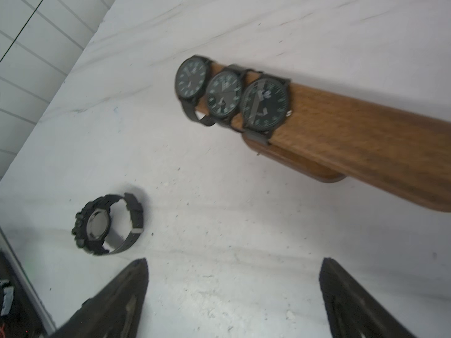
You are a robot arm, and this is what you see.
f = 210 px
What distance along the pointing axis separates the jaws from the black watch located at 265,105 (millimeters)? 75 mm
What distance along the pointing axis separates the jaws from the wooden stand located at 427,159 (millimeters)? 28 mm
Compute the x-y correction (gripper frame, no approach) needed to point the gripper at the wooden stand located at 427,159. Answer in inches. 3.7 in right and 1.6 in up
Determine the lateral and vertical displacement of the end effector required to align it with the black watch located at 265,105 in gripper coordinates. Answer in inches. 0.8 in right and 2.1 in up
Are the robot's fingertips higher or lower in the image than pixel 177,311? higher
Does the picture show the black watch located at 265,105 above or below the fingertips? above
